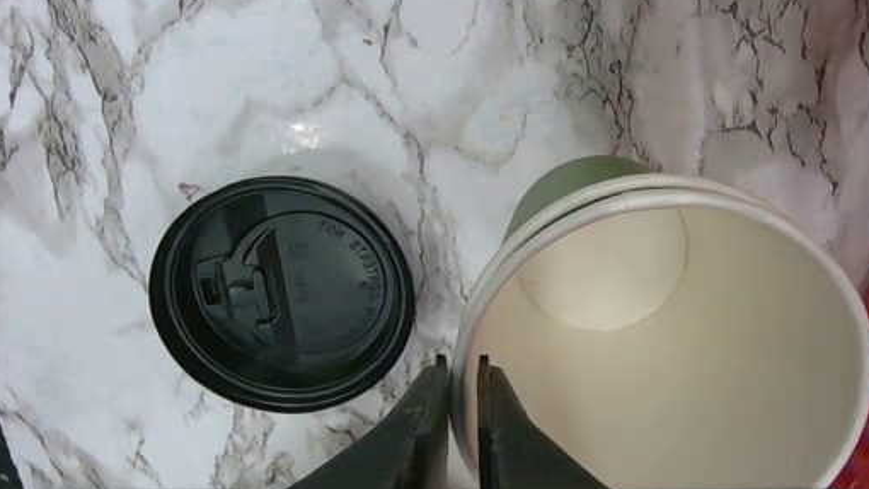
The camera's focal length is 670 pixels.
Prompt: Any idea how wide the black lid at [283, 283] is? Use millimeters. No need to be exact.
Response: 94 millimetres.

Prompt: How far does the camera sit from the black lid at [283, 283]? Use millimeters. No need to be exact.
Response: 251 millimetres.

